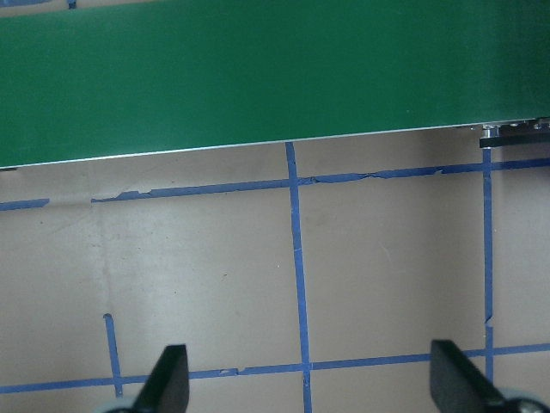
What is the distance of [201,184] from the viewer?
488 millimetres

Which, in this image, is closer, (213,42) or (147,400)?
(147,400)

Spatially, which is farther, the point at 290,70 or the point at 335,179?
the point at 335,179

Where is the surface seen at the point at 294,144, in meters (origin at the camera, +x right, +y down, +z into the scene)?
(0.021, -0.075, 0.482)

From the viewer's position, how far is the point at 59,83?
0.406 meters

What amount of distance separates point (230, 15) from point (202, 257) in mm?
278

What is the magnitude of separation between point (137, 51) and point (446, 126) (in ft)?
1.057

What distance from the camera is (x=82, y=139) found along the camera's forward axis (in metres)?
0.411

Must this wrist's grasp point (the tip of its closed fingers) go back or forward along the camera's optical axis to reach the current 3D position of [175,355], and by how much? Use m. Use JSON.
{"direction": "back", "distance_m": 0.026}

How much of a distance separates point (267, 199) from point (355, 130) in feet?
0.463

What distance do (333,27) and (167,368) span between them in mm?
368

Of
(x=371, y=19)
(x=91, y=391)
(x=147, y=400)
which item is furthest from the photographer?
(x=91, y=391)

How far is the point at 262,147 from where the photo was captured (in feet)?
1.582

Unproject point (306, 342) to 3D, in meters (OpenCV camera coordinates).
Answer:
(0.038, 0.174, 0.514)

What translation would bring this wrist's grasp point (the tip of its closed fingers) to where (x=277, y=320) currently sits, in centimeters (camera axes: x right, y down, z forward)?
(-1.1, 8.8, 35.0)

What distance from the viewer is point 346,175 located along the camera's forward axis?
48.6cm

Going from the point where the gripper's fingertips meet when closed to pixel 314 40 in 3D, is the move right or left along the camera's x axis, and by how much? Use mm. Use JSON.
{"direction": "right", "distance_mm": 26}

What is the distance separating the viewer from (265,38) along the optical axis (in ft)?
1.313

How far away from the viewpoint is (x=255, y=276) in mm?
503

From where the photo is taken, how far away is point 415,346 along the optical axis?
0.515 m

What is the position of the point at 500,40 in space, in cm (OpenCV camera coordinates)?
(22.5, -16.7, 39.9)

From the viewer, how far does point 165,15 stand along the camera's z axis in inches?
15.67

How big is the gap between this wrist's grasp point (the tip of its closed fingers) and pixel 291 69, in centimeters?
31.2

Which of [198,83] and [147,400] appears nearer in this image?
[147,400]

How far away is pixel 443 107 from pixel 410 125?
0.037 m

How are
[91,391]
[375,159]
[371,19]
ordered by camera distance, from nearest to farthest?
[371,19] → [375,159] → [91,391]

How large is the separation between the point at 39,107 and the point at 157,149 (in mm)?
128
